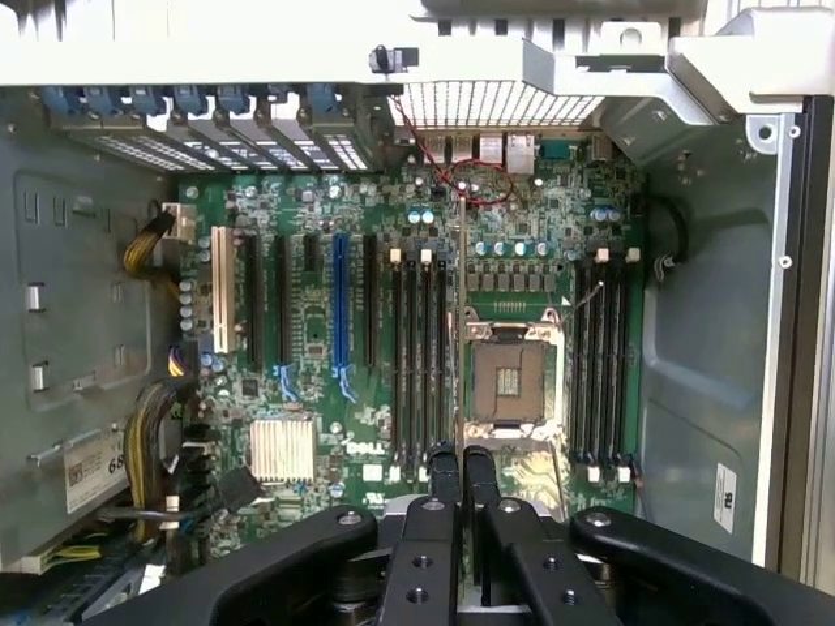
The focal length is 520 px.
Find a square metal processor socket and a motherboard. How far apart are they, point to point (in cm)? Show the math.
Square metal processor socket: at (509, 371), depth ≈ 35.8 cm
Motherboard: at (372, 318), depth ≈ 35.7 cm
Offset across the image ≈ 10.2 cm
Depth offset = 35.8 - 35.7 = 0.1 cm
Distance = √(offset across the image² + depth offset²) = √(10.2² + 0.1²) = 10.2 cm
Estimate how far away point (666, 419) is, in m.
0.32
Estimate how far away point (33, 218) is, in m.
0.24
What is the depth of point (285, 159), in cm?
32.0
